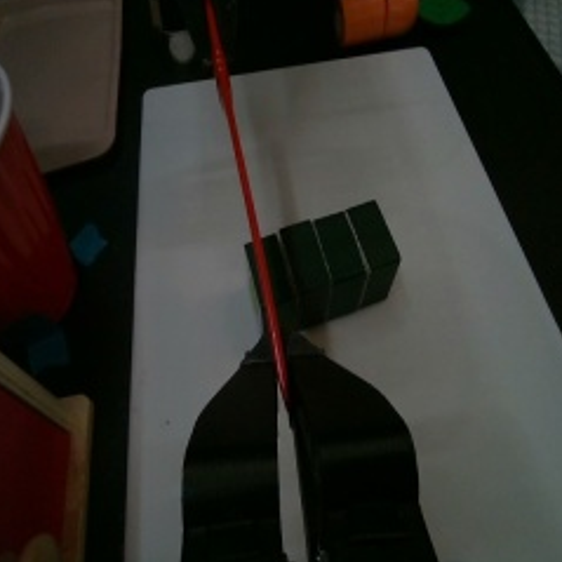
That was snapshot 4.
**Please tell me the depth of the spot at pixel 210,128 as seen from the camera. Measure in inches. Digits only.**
12.2

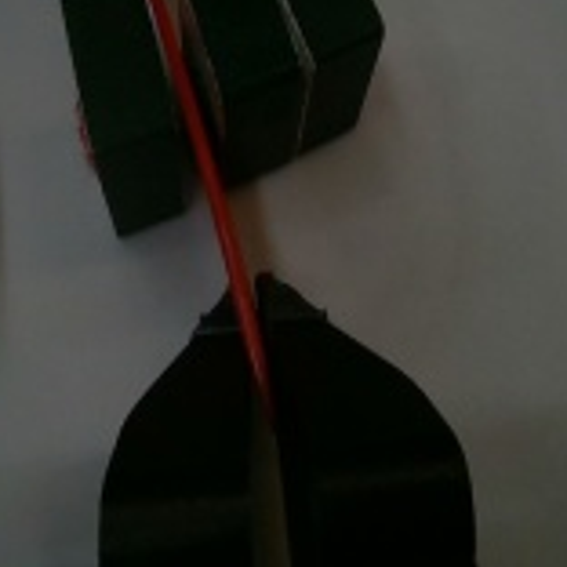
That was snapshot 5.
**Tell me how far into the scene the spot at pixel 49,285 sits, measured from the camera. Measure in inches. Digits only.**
5.2

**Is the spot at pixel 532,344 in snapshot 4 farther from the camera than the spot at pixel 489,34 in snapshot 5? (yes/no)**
Yes

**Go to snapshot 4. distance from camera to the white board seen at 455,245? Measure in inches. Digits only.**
10.2

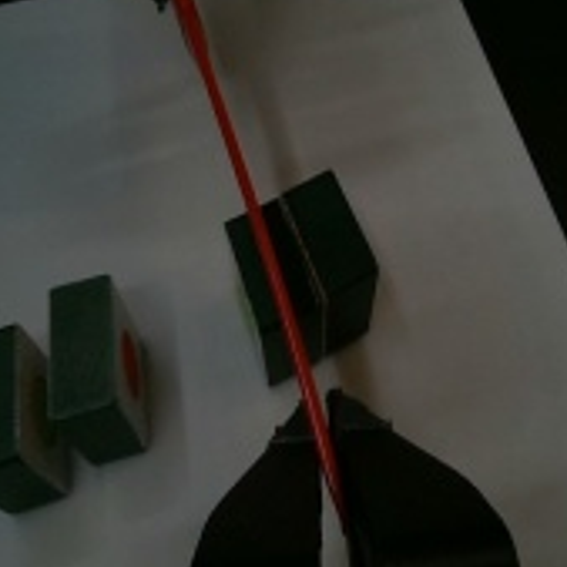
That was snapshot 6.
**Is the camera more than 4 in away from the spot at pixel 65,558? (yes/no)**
Yes

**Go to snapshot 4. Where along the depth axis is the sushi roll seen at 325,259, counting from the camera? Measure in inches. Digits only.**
8.3

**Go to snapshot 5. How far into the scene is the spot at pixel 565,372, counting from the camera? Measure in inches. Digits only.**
5.5

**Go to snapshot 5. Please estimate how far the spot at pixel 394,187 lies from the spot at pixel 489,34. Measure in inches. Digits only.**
1.8

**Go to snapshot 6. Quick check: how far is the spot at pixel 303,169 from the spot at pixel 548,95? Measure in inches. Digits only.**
4.8

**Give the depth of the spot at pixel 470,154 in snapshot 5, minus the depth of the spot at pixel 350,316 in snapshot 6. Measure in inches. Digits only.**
-1.5

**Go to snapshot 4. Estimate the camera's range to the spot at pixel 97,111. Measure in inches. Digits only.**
12.7

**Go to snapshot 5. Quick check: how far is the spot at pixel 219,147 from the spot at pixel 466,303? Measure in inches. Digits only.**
2.6

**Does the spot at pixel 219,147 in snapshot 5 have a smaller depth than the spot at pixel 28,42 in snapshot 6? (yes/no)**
Yes

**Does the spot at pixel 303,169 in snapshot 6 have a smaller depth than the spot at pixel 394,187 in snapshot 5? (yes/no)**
No

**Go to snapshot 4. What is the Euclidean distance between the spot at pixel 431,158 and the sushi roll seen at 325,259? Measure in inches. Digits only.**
5.6

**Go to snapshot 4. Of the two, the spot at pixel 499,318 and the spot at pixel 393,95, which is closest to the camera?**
spot at pixel 499,318

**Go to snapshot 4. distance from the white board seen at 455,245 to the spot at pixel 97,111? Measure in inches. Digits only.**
12.3

